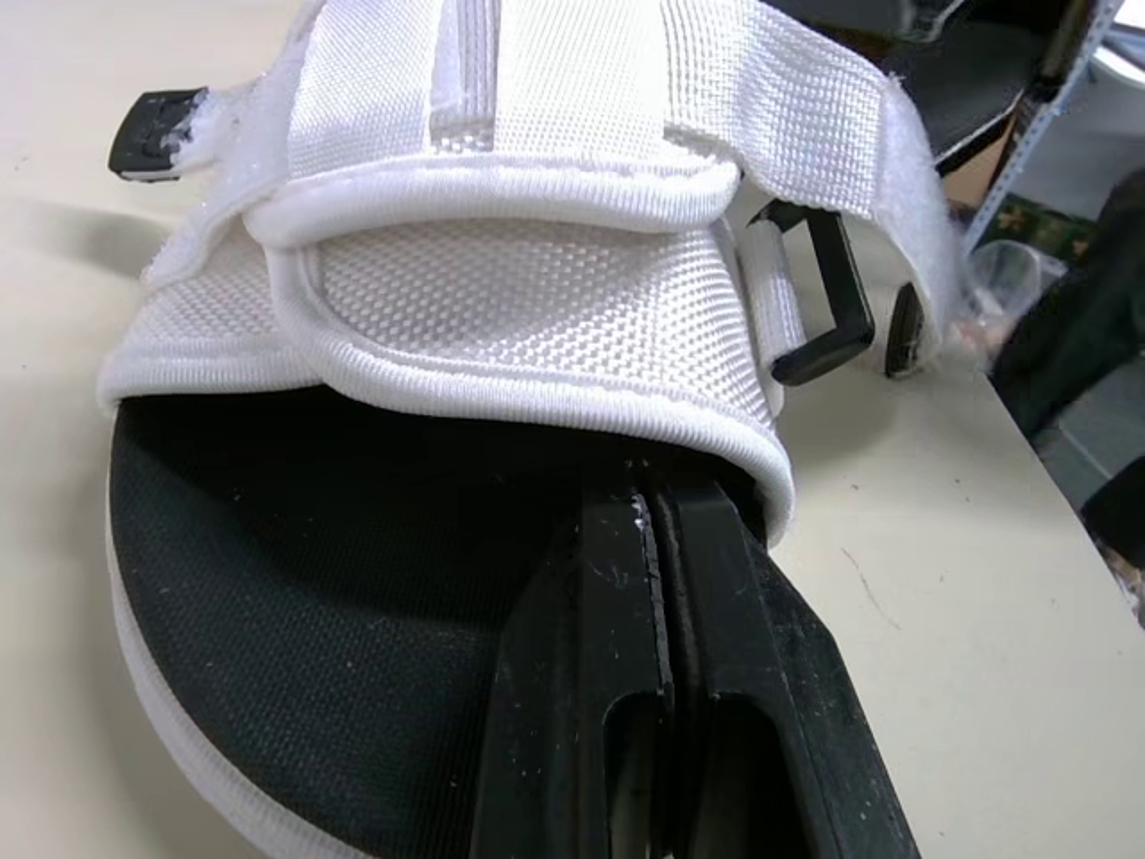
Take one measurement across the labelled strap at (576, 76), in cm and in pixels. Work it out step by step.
Actual size ~ 2.1 cm
Edge pixels: (498, 74), (664, 79)
Apparent size = sqrt((664 - 498)**2 + (79 - 74)**2) = 166 px
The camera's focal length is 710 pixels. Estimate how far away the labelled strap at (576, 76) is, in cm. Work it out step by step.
Distance from the camera = focal length * actual size / apparent size = 710 * 2.1 / 166 = 9.0 cm
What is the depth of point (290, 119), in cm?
8.6
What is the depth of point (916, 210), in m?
0.110
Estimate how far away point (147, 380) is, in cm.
9.8
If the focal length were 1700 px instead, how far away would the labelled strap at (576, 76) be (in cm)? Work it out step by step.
Distance from the camera = focal length * actual size / apparent size = 1700 * 2.1 / 166 = 21.5 cm
